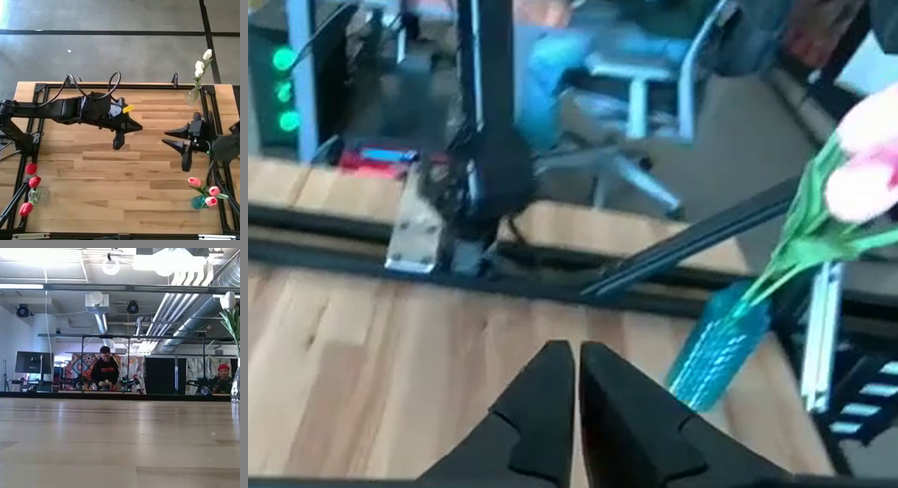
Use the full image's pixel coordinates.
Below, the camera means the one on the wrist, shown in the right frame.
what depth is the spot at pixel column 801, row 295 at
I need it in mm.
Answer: I'd estimate 631 mm.
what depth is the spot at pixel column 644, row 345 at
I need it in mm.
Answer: I'd estimate 599 mm.
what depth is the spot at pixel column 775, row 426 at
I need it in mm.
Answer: I'd estimate 555 mm.
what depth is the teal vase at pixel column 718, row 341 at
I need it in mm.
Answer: I'd estimate 497 mm.
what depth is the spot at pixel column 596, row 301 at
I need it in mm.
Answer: I'd estimate 620 mm.
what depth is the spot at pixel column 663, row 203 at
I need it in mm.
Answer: I'd estimate 2447 mm.
